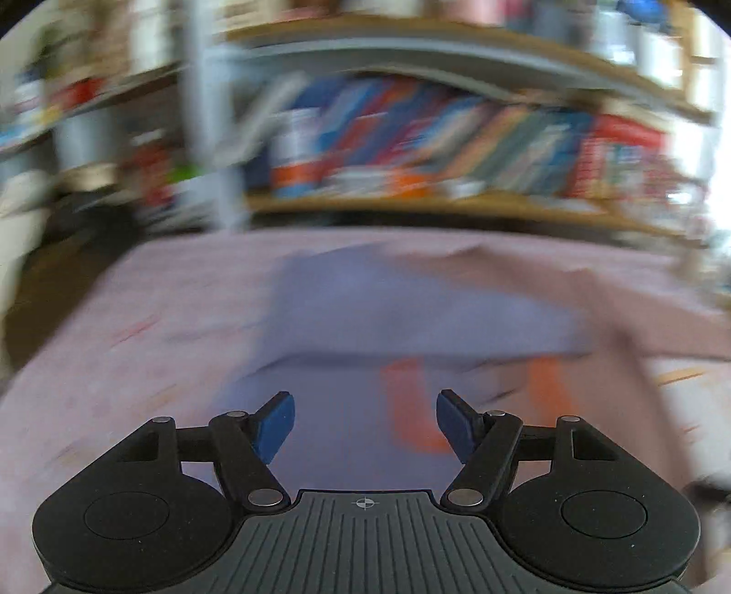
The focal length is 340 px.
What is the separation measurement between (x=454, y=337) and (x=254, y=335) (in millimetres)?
186

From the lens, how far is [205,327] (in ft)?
1.062

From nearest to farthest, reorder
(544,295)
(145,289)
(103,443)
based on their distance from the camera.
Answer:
(103,443), (544,295), (145,289)

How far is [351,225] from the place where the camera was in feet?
2.041

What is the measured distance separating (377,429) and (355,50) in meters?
0.681

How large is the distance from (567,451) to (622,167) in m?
0.676

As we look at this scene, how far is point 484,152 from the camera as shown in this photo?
507 millimetres

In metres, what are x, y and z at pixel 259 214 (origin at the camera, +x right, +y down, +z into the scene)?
(-0.196, -0.183, 0.583)

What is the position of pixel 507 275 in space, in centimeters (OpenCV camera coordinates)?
(16.7, -4.6, 37.7)

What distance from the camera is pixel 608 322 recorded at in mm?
310

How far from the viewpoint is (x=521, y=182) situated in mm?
531

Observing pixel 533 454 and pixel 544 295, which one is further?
pixel 544 295

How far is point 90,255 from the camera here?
0.400 metres

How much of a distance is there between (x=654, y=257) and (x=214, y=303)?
2.421 feet

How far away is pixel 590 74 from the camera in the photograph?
1.287 ft

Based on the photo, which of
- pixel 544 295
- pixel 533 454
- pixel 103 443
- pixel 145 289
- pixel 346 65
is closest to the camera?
pixel 533 454

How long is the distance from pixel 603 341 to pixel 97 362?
0.528m

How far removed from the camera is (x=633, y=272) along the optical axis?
42.1cm

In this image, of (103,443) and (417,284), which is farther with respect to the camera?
(417,284)

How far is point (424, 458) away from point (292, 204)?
0.434 metres

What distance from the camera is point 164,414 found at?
235 millimetres

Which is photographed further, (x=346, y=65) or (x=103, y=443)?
(x=346, y=65)

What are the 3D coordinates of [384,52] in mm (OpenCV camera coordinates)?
(36, -518, 528)
